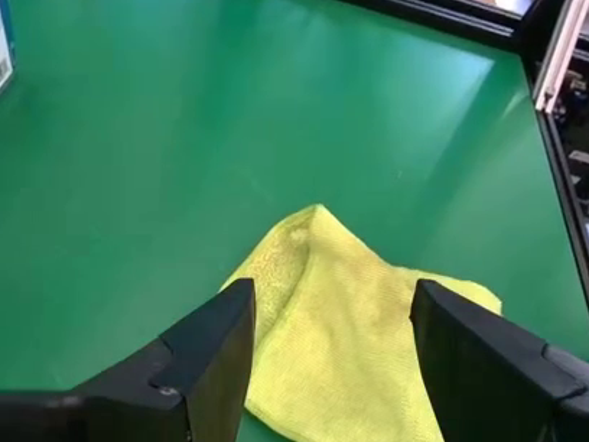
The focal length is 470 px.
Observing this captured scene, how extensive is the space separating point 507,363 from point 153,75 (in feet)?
1.329

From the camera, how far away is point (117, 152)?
0.350 metres

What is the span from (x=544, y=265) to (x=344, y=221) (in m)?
0.169

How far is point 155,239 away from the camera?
0.314 metres

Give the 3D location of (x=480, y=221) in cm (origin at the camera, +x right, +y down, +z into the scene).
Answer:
(15.5, 0.1, 39.6)

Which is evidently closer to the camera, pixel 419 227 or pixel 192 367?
pixel 192 367

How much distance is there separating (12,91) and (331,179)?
0.265 metres

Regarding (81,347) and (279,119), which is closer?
(81,347)

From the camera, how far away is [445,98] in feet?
1.616

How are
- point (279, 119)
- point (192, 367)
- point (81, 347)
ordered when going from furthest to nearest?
point (279, 119)
point (81, 347)
point (192, 367)

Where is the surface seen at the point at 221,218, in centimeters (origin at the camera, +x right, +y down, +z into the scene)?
(-5.3, -0.2, 33.6)

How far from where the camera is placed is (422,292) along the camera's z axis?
0.099 m

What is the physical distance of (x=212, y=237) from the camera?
1.068 ft

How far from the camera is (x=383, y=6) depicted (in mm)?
566

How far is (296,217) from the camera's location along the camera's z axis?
0.326 meters

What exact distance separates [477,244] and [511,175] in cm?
10.5

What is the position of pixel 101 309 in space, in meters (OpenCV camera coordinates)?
(-0.116, 0.054, 0.277)

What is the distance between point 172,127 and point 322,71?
0.575ft

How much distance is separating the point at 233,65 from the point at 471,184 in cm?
24.6

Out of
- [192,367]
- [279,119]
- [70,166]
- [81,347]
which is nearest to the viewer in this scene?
[192,367]

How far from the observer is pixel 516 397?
65mm

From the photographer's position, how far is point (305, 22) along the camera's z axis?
51.8 centimetres

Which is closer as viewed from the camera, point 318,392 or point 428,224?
point 318,392
